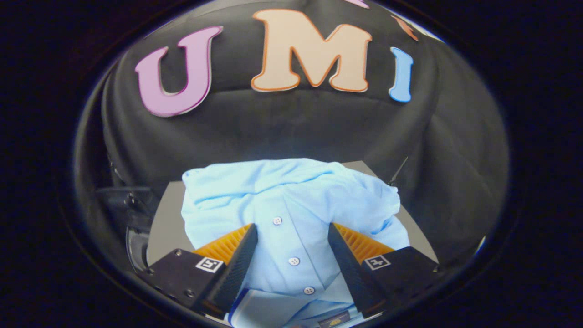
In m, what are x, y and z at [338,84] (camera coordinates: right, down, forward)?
(0.124, -0.282, 0.352)

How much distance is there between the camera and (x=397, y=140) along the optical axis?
59.2 cm

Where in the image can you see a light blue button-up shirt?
(291, 200)

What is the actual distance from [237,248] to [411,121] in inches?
32.75

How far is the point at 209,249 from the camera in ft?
0.273

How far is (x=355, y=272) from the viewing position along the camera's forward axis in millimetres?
65

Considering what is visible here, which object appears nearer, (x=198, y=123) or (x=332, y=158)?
(x=198, y=123)

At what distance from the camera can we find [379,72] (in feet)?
1.104

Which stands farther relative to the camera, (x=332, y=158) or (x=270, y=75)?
(x=332, y=158)

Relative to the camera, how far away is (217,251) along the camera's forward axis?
0.278ft

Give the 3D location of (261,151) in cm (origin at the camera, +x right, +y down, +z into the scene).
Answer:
(-10.4, -6.6, 45.3)

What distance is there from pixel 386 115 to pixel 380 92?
121 mm

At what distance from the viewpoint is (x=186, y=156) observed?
1.257 ft

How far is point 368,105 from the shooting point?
43.1 cm

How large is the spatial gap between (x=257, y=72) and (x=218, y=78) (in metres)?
0.099

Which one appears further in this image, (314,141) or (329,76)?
(314,141)

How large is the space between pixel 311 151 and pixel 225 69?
15.74 inches

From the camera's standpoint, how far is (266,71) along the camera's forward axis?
0.930ft
